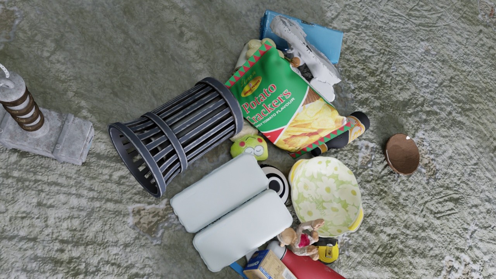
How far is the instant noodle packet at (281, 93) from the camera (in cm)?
78.6
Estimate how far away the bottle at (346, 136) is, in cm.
91.1
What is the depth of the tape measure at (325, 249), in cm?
83.8
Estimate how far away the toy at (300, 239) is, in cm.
76.6
